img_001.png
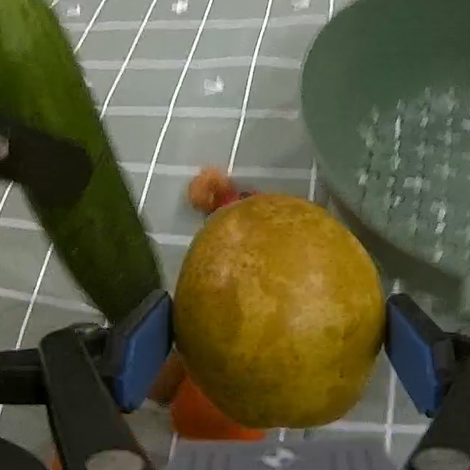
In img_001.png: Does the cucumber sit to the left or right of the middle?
left
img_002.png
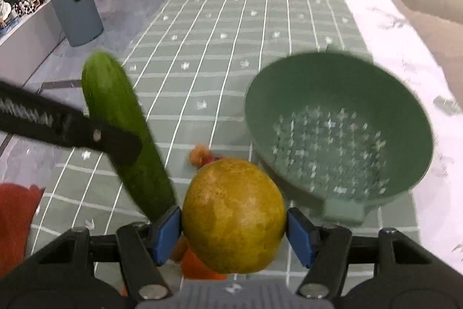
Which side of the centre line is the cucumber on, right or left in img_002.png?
left
